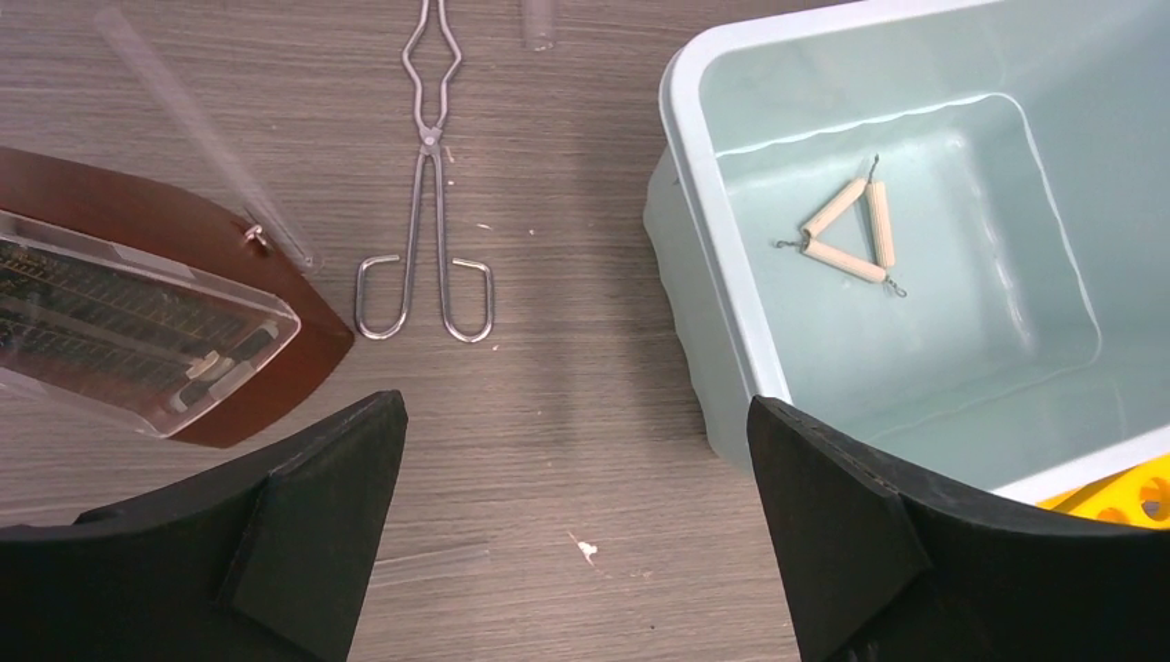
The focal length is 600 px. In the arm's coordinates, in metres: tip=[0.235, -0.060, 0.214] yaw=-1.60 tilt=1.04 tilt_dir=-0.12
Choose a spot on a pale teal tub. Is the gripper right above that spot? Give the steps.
Pale teal tub: pixel (992, 375)
Spot straight below the gripper: (523, 418)
Gap right in the image ≈ 0.306 m
Gap up in the image ≈ 0.028 m
Image right, in the arm's axes = (cos(yaw), sin(yaw)) = (cos(-1.60), sin(-1.60)) = (-0.029, -1.000)
Image up, in the arm's axes = (-sin(yaw), cos(yaw)) = (1.000, -0.029)
Move = gap right × image right + gap up × image up = 0.306 × (-0.029, -1.000) + 0.028 × (1.000, -0.029) = (0.019, -0.307) m
Goal = tip + move = (0.235, -0.060) + (0.019, -0.307) = (0.254, -0.367) m
Distance to move = √(0.019² + (-0.307)²) = 0.308 m
Lined up (within 0.02 m)? 0.308 ≥ 0.02, so no
